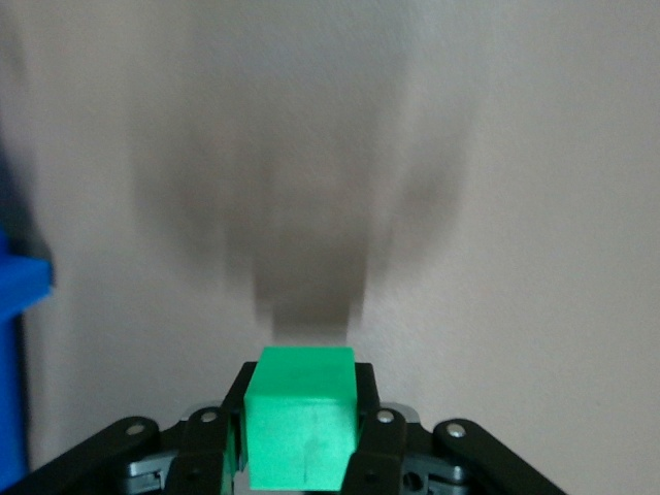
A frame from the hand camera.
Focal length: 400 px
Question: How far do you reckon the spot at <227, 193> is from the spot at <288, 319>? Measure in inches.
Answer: Somewhere around 2.6 in.

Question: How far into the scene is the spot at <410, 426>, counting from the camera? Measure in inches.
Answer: The spot at <410, 426> sits about 4.8 in away.

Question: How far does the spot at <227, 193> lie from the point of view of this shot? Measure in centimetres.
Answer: It's roughly 17.9 cm from the lens.

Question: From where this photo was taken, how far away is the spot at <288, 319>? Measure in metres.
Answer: Looks like 0.194 m.

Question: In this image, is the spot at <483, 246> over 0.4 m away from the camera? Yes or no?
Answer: No.

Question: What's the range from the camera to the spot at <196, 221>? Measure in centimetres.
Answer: Roughly 18.3 cm from the viewpoint.

